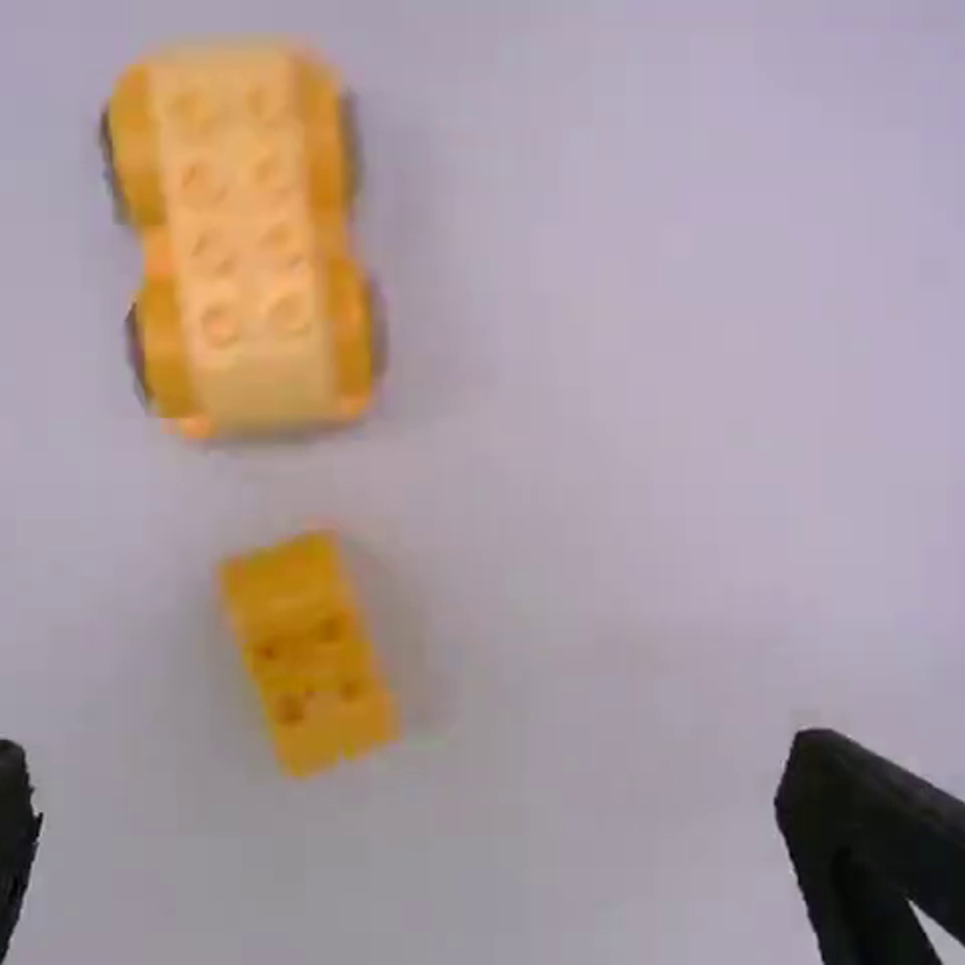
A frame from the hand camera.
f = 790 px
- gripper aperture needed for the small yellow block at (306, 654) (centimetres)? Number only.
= 3.1
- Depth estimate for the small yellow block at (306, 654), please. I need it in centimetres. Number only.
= 20.2
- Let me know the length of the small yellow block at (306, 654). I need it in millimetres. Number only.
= 58
